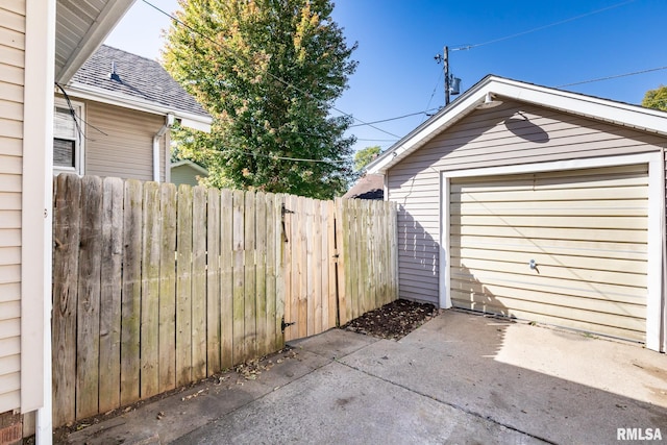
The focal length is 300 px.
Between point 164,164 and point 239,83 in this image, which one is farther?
point 239,83

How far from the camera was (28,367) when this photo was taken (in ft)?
5.93

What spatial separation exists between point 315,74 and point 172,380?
513 inches

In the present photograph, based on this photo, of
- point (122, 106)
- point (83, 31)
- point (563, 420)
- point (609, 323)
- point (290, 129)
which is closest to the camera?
point (563, 420)

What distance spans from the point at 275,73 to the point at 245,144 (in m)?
3.24

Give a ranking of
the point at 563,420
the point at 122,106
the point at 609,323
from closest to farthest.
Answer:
the point at 563,420 < the point at 609,323 < the point at 122,106

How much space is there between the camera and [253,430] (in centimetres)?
225

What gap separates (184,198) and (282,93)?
11.3m

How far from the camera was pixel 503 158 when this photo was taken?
4922mm

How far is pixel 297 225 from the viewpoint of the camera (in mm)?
3979

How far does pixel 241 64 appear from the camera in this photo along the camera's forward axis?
1252 centimetres

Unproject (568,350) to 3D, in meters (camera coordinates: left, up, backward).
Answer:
(-2.95, -1.61, -3.80)

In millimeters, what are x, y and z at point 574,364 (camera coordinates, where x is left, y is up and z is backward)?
(-2728, -1603, -3428)

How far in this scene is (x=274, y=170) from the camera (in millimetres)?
13047

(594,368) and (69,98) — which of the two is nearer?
(594,368)

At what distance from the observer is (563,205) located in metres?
4.55

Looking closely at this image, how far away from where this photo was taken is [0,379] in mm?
1726

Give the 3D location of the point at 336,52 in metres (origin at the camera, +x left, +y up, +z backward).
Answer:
(-0.12, 7.68, -13.71)

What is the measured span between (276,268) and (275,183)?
9.72 meters

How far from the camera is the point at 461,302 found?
18.0 ft

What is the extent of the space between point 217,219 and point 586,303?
16.9 feet

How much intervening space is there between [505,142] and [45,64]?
18.1 feet

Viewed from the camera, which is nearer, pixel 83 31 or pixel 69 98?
pixel 83 31
